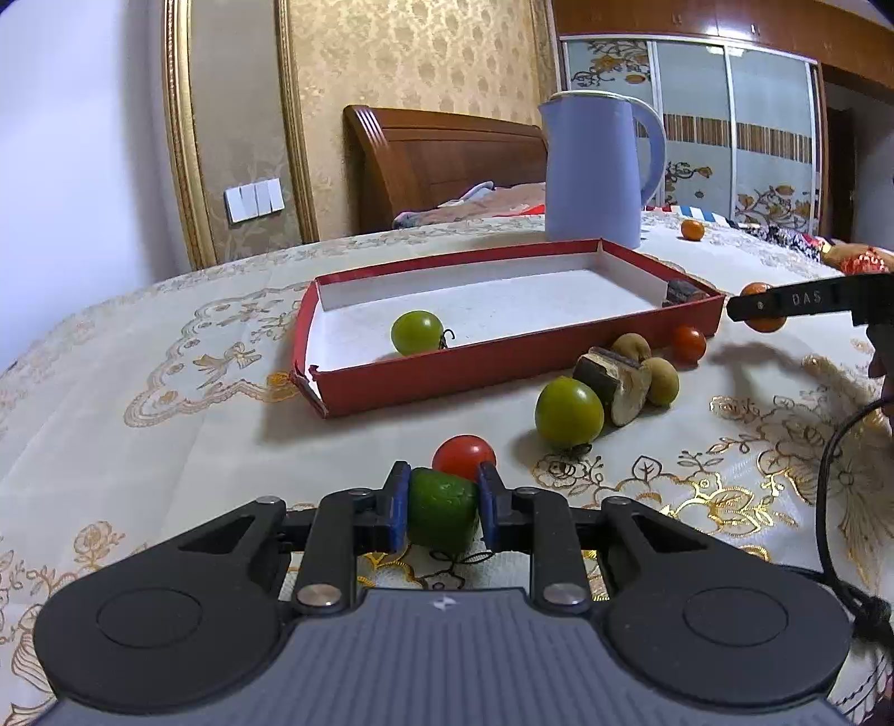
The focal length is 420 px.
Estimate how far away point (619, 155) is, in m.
0.486
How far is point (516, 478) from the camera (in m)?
0.185
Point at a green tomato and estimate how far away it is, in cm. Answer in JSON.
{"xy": [417, 333], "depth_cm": 27.4}
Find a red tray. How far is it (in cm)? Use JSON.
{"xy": [502, 363], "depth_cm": 24.6}
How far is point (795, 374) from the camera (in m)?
0.227
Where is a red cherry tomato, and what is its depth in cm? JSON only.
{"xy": [463, 454], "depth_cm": 16.7}
